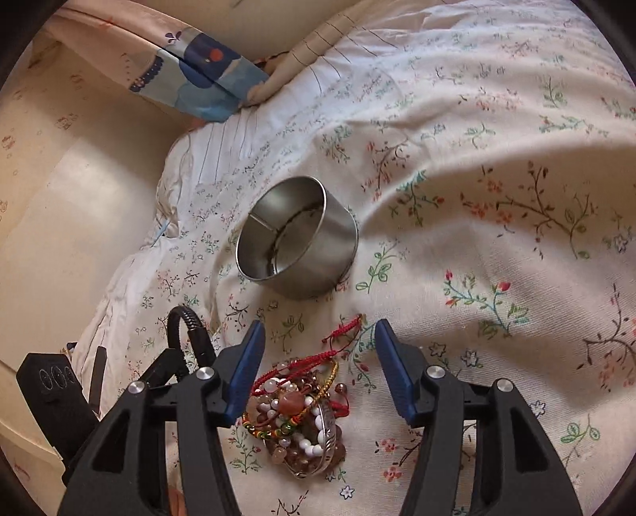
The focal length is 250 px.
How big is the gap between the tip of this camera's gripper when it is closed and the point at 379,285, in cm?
5.2

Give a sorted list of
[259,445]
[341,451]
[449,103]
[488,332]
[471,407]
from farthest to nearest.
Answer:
1. [259,445]
2. [449,103]
3. [341,451]
4. [488,332]
5. [471,407]

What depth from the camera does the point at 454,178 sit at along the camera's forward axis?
0.119 metres

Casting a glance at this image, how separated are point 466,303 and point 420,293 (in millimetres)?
30

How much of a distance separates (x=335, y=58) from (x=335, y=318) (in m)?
0.607

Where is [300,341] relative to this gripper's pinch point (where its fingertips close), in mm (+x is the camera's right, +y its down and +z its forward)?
(-16, 23, 59)

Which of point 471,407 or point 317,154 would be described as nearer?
point 471,407

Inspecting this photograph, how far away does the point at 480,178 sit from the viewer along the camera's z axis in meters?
0.107

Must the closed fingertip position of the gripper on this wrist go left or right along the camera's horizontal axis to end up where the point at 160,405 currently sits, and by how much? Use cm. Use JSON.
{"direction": "left", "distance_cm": 5.6}

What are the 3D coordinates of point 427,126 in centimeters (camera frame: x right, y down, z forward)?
(8.2, -10.7, 15.0)

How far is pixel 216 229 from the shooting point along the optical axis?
426mm

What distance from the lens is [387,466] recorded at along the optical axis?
0.091 m

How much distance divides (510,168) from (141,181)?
1.124 metres

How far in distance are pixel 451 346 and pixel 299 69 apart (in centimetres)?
82.9

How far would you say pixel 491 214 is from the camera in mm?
108

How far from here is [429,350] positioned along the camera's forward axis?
114 millimetres

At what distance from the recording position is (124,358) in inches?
13.43

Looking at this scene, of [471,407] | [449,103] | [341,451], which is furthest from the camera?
[449,103]

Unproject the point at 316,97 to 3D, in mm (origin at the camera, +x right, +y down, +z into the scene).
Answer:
(-7, -348, 414)

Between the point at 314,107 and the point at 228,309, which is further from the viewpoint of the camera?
the point at 314,107

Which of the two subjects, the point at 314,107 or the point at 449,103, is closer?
the point at 449,103

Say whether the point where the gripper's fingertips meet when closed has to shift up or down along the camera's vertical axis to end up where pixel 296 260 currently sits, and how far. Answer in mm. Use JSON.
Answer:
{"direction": "up", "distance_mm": 40}

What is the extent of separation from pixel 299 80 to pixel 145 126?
838mm

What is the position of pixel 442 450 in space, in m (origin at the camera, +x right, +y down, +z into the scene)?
(0.032, 0.047, 0.044)

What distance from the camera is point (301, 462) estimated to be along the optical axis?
0.115 m

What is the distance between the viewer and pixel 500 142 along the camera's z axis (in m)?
0.098
